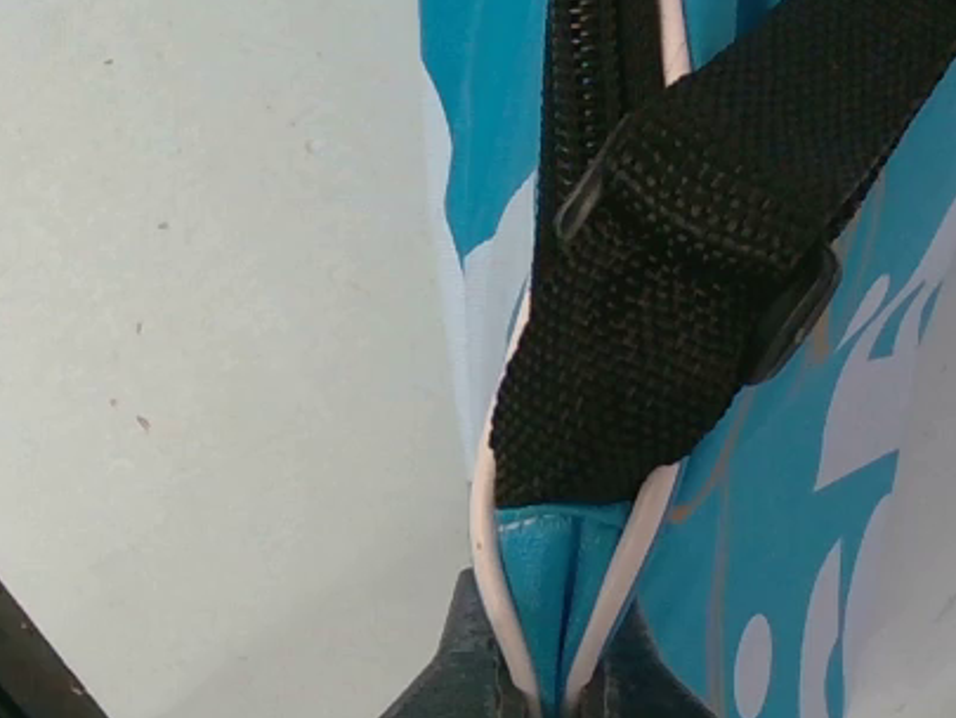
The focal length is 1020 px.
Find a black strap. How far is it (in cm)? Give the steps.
Pixel: (688, 277)
Edges: (656, 97), (832, 262)
Size in pixels = √((832 - 656)² + (262 - 97)²) = 241 px
Real size ≈ 2.5 cm
Depth = focal length · real size / size in pixels = 1020 · 2.5 / 241 = 10.6 cm
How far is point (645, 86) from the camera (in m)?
0.108
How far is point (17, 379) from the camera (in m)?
0.264
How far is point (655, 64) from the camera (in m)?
0.108
